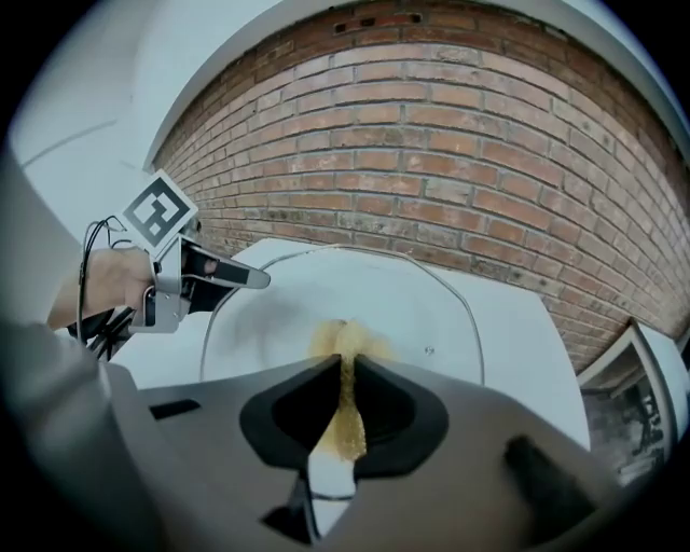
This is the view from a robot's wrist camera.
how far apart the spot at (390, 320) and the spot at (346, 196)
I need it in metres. ~0.379m
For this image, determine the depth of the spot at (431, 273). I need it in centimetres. Around 33.3cm.
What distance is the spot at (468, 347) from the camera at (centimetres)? Somewhere near 19.5cm.
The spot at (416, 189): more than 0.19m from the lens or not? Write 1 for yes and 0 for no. 1
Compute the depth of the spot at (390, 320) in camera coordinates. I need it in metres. That's 0.241m.
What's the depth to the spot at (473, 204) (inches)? Approximately 12.9in.
